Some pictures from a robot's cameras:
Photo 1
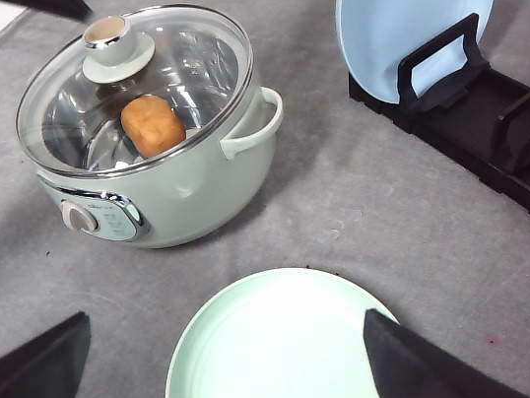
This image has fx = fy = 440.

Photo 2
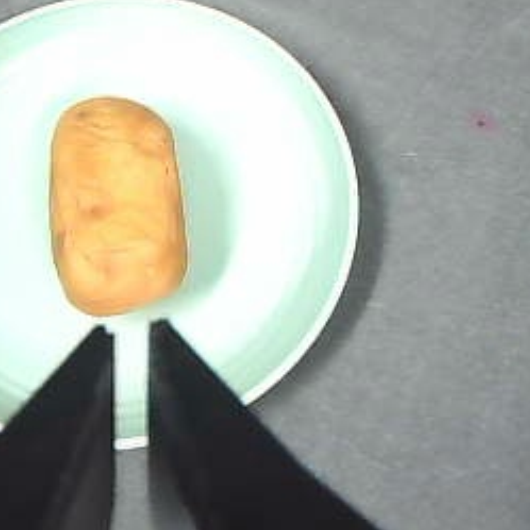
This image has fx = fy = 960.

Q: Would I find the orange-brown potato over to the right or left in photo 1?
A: left
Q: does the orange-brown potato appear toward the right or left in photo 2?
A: left
